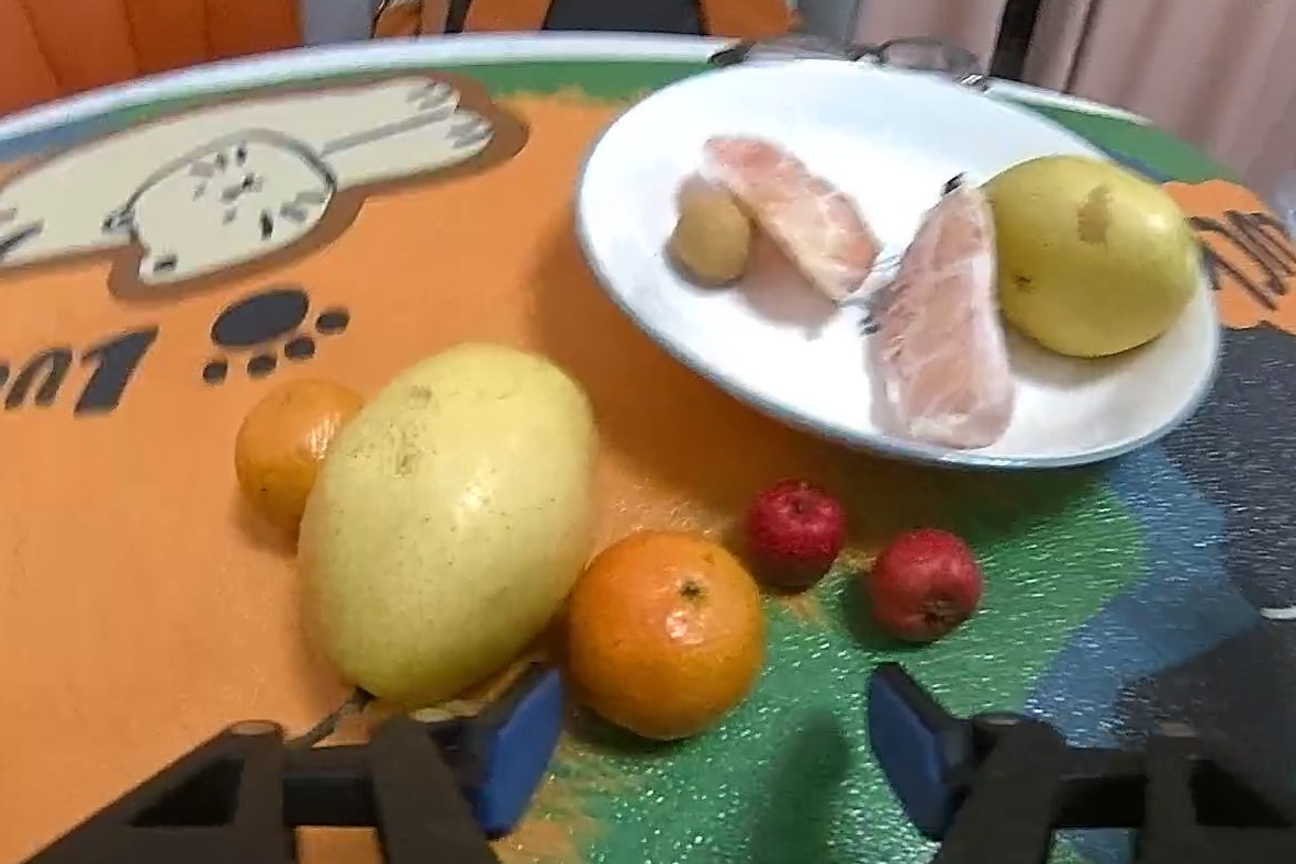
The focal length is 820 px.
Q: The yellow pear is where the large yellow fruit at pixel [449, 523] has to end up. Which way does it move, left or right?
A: Right.
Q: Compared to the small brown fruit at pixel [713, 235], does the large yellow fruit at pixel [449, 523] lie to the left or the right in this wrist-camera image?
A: Left.
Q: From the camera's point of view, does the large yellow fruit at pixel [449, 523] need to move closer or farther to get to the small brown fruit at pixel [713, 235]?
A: Farther.
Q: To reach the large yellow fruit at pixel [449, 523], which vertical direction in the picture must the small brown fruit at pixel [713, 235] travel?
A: Down.
